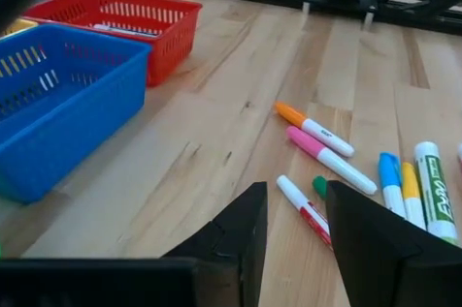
If this photo were flipped vertically, would the yellow marker at (414, 211) appear on the left or right side of the gripper?
right
If the robot shifts sideways to the camera's right, does it go away from or toward the green Expo marker at (438, 210)?
toward
